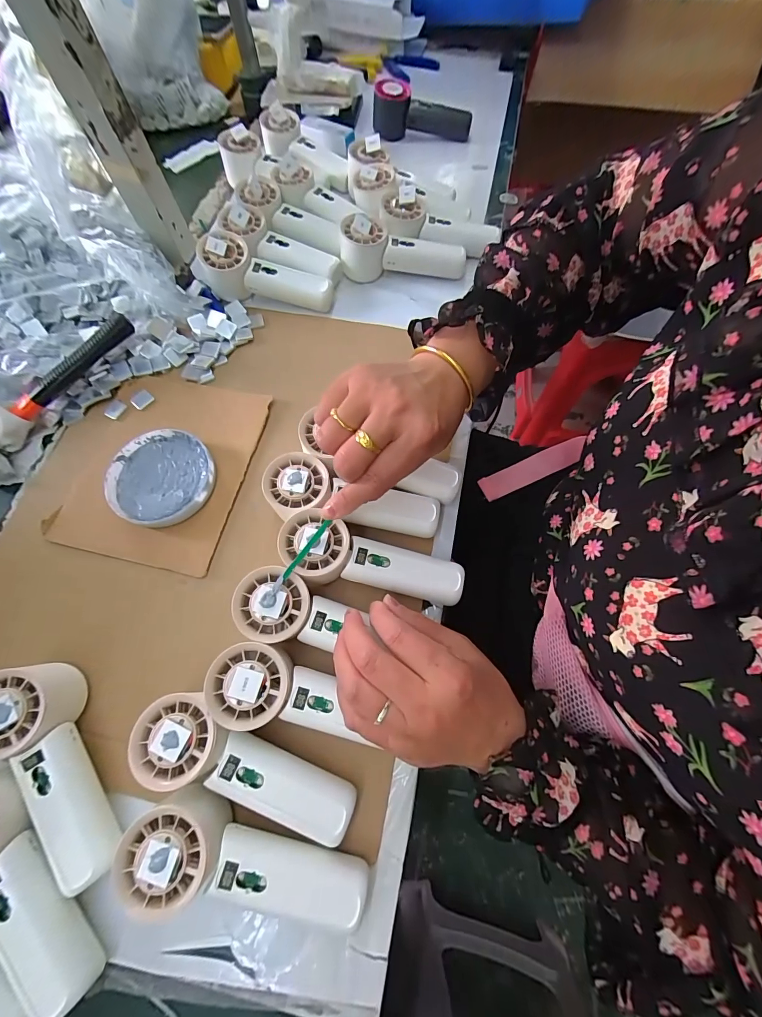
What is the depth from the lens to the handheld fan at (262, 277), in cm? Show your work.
Edge pixels: (196, 248), (329, 312)
Physical size parallel to the image plane ~ 17.9 cm
Size in pixels = sqrt((329 - 196)**2 + (312 - 248)**2) = 148 px
Focal length ~ 380 px
Depth = focal length * physical size / size in pixels = 380 * 17.9 / 148 = 46.0 cm
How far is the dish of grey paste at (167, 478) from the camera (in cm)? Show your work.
Edge pixels: (104, 481), (216, 481)
Physical size parallel to the image plane ~ 11.2 cm
Size in pixels = 216 - 104 = 112 px
Depth = focal length * physical size / size in pixels = 380 * 11.2 / 112 = 38.0 cm
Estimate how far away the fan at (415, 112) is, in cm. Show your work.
Edge pixels: (373, 112), (472, 114)
Physical size parallel to the image plane ~ 15.7 cm
Size in pixels = sqrt((472 - 373)**2 + (114 - 112)**2) = 99 px
Depth = focal length * physical size / size in pixels = 380 * 15.7 / 99 = 60.3 cm
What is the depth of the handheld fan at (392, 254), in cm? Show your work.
Edge pixels: (339, 251), (465, 251)
Physical size parallel to the image plane ~ 15.8 cm
Size in pixels = 465 - 339 = 126 px
Depth = focal length * physical size / size in pixels = 380 * 15.8 / 126 = 47.7 cm
